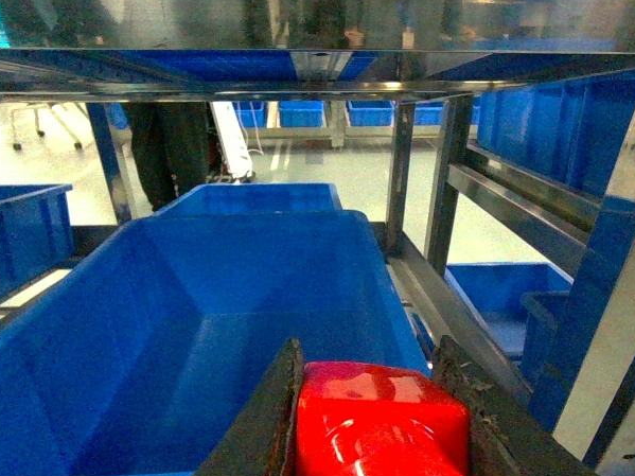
From the lens, the shelf at (451, 181) is about 94.3 centimetres away.
For the red block at (378, 436) versus the dark blue crate at (175, 340), the deeper object is the dark blue crate.
The spot at pixel (481, 178) is at a depth of 81.2 centimetres.
